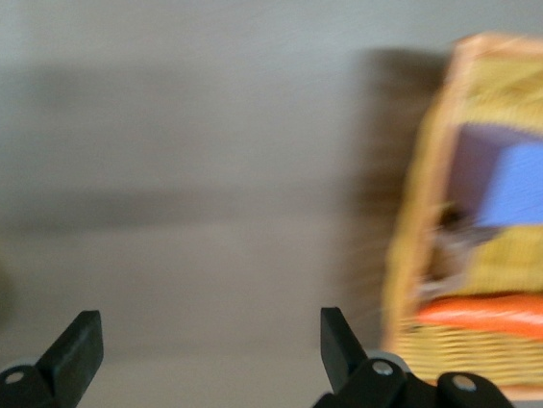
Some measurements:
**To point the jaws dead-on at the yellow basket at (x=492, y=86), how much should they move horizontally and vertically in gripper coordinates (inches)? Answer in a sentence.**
Move the gripper 7.9 inches to the right and 4.5 inches up.

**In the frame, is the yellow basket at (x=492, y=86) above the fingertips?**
Yes.

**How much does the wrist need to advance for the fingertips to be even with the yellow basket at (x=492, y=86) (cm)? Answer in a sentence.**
The approach depth from the fingertips to the yellow basket at (x=492, y=86) is about 12.1 centimetres.

